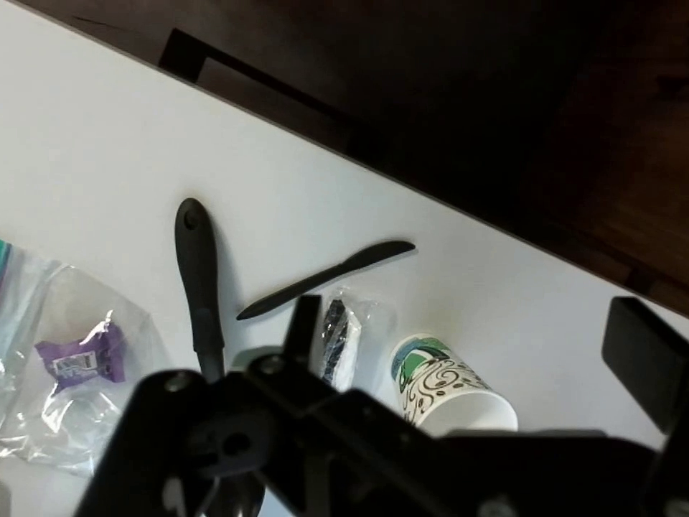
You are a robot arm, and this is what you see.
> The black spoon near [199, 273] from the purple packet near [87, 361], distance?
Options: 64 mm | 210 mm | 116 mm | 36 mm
116 mm
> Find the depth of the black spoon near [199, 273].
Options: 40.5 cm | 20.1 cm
40.5 cm
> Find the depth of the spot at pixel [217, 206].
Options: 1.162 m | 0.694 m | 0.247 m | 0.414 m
0.414 m
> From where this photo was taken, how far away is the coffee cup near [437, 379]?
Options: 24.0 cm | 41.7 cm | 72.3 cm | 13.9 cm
41.7 cm
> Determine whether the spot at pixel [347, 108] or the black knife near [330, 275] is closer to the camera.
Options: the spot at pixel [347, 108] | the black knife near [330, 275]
the black knife near [330, 275]
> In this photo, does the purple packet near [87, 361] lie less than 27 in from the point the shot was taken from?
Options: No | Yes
Yes
